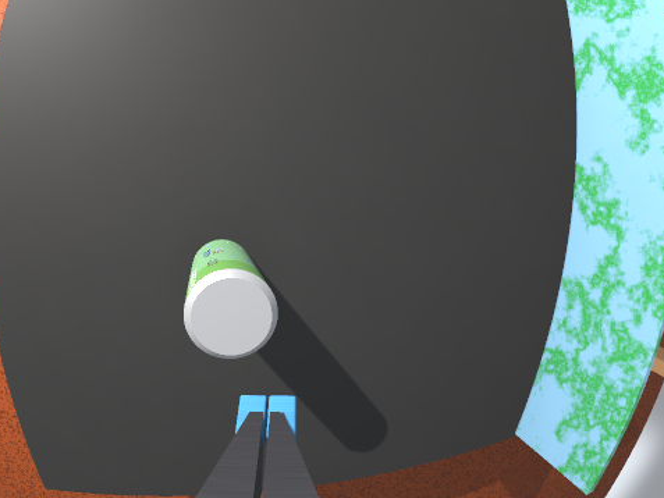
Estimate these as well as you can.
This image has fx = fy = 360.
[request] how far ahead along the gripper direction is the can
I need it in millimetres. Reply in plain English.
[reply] Along the tool axis, the can sits beyond the tool tip by 74 mm.
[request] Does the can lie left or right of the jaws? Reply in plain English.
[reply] With the gripper as reference, the can sits to the left.
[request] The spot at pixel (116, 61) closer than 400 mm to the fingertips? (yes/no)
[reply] Yes.
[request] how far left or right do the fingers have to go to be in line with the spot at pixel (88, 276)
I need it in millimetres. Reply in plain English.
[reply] The side offset from the fingertips to the spot at pixel (88, 276) works out to 180 mm to the left.
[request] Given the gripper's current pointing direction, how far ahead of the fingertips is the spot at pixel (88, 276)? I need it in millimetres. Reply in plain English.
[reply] Only counting the approach direction, the spot at pixel (88, 276) is forward of the fingertip plane by 166 mm.
